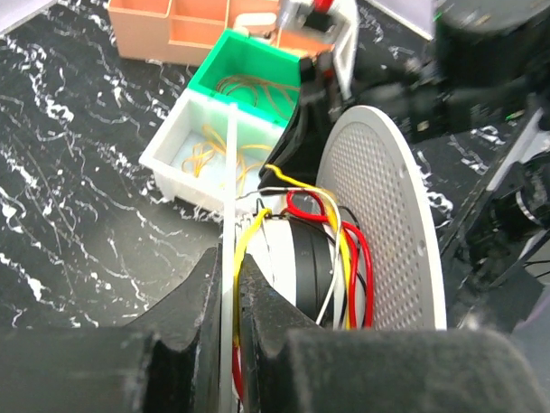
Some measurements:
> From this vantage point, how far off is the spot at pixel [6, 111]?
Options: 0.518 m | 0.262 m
0.518 m
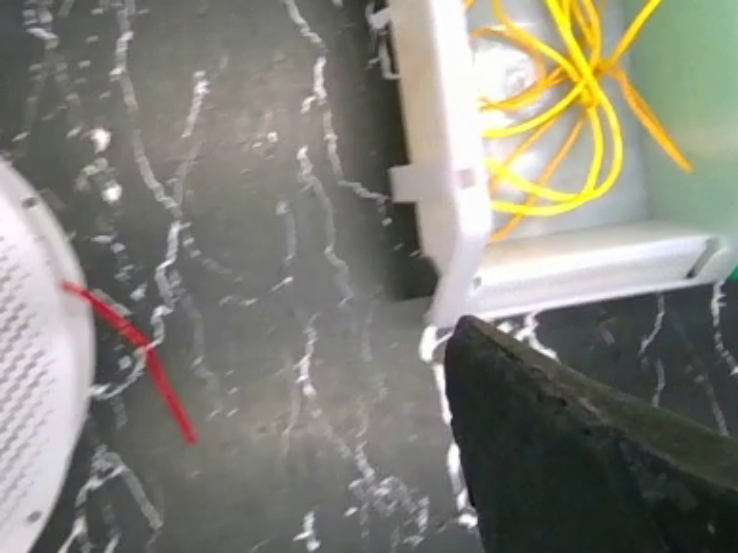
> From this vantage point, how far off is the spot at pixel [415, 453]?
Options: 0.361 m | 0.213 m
0.361 m
